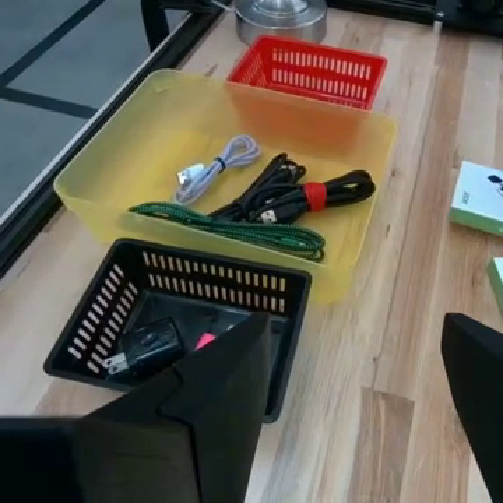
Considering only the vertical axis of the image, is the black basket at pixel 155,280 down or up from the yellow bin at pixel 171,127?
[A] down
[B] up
[A] down
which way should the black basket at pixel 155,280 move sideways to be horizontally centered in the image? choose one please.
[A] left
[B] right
[B] right
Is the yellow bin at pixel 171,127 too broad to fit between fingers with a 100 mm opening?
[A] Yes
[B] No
[A] Yes
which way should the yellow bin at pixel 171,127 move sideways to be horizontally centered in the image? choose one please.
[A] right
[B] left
[A] right
